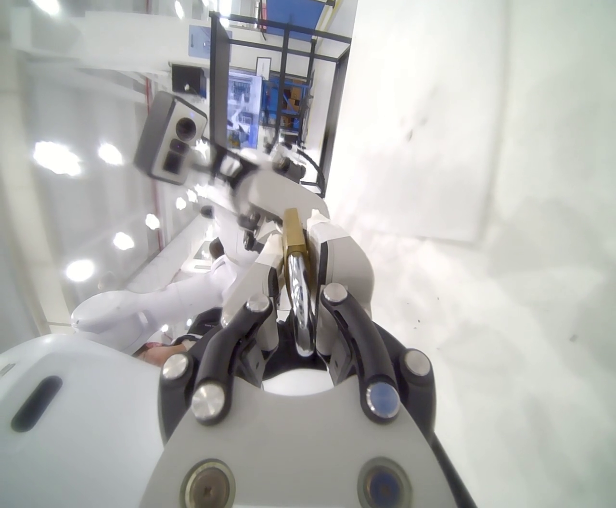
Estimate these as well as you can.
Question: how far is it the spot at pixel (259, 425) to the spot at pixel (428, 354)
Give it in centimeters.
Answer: 21.2 cm

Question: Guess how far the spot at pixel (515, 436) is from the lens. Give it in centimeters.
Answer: 12.6 cm

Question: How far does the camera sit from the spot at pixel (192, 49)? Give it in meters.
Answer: 3.484 m

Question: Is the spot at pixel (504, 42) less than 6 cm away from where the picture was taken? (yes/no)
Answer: no

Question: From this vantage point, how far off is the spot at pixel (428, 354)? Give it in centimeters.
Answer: 21.2 cm

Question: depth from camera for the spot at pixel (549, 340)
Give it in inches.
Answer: 4.6 in

